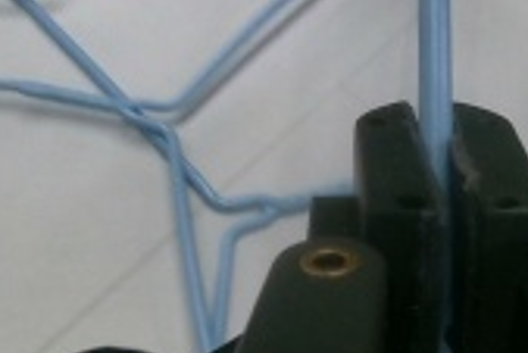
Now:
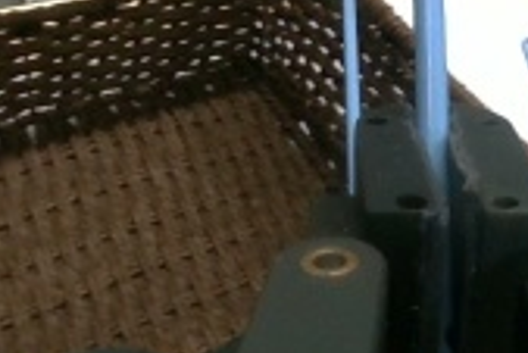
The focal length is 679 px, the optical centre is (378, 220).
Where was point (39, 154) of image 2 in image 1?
out of view
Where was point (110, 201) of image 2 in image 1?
out of view
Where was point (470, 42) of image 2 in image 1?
out of view
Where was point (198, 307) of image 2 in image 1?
out of view
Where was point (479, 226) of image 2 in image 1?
on the gripper
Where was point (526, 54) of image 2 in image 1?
out of view
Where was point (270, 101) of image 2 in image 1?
out of view
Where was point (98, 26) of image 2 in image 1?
out of view
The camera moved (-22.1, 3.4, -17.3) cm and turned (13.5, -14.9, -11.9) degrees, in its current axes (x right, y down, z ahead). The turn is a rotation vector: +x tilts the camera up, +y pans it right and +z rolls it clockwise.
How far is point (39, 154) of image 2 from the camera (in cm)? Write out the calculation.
In image 1: out of view, so can't triangulate
Estimated depth ≈ 34.1 cm
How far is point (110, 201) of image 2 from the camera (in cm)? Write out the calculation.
In image 1: out of view, so can't triangulate
Estimated depth ≈ 33.2 cm
